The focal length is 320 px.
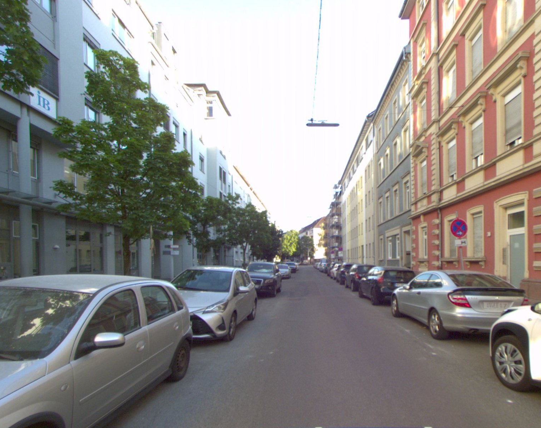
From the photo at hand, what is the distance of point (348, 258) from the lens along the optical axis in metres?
50.5

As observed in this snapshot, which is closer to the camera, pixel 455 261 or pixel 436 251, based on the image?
pixel 455 261

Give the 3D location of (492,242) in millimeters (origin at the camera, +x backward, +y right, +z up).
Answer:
(-10717, 8161, -962)

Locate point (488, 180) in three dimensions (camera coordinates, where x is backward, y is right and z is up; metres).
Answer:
(-11.29, 8.18, 1.27)

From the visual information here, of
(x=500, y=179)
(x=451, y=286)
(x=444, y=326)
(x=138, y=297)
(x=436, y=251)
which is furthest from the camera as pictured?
(x=436, y=251)

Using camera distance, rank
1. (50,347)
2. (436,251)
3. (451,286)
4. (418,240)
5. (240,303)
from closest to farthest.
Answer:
(50,347) → (451,286) → (240,303) → (436,251) → (418,240)

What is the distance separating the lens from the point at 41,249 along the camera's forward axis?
13.5 metres

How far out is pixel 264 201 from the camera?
75.1 m

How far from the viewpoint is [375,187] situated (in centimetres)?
3041

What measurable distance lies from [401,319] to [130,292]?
6.78 metres

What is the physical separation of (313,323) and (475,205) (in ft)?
28.5

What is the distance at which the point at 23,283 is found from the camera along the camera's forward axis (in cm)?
1164

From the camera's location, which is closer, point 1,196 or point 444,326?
point 444,326

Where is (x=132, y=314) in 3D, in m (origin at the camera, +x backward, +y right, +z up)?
(-3.62, -1.44, -1.09)

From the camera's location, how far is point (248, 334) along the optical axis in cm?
773

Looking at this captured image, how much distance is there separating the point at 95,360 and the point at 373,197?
100ft

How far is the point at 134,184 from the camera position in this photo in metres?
11.2

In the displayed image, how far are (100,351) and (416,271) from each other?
729 inches

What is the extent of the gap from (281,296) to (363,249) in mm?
22188

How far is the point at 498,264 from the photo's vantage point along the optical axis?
10.2 m

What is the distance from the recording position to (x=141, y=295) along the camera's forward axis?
13.3 ft

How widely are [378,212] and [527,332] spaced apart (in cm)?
2775

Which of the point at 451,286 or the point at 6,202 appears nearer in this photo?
the point at 451,286
